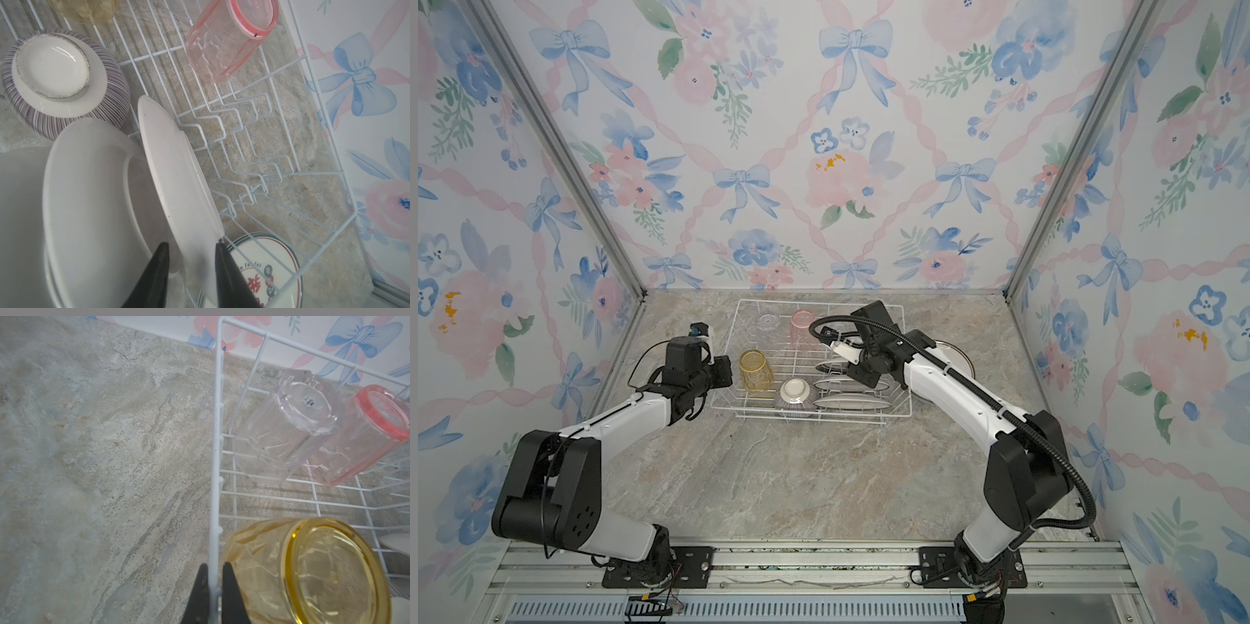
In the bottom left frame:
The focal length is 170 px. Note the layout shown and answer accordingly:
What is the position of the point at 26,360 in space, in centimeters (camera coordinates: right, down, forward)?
(-23.0, -13.2, 23.8)

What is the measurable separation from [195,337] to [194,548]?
1.156ft

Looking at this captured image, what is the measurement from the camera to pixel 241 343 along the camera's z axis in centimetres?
34.6

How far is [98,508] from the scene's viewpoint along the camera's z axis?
0.18 meters

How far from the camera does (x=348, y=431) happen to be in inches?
6.69

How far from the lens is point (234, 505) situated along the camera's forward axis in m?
0.21

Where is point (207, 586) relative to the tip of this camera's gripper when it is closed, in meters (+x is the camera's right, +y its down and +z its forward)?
(-0.003, -0.005, -0.018)

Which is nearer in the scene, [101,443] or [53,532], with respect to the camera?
[53,532]

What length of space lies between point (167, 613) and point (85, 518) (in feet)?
0.39

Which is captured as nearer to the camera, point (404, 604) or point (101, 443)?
point (404, 604)

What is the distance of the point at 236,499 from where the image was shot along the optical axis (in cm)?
21.7

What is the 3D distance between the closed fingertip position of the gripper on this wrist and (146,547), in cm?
10.9

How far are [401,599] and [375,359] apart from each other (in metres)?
0.46

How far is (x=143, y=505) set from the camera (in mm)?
194

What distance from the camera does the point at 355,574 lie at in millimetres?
90

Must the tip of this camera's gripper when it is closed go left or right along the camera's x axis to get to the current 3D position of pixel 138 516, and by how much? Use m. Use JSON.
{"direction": "left", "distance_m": 0.075}

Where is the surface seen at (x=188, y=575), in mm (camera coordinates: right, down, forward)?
(-16, 101, 175)

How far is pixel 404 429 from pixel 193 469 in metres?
0.22

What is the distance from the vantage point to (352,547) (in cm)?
9.5

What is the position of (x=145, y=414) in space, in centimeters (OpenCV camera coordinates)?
(-8.1, -7.0, 24.1)

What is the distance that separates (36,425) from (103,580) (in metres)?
0.18

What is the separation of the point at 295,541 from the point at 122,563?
0.16 metres

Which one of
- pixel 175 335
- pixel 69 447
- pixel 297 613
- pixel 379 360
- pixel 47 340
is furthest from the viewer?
pixel 379 360

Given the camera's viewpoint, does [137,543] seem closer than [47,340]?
Yes

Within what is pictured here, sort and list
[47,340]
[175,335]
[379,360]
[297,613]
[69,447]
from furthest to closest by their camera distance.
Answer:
1. [379,360]
2. [175,335]
3. [47,340]
4. [69,447]
5. [297,613]

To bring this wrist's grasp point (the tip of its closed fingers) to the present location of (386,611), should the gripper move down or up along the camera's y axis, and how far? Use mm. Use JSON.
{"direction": "down", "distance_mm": 17}

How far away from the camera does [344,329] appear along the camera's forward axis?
0.32 m
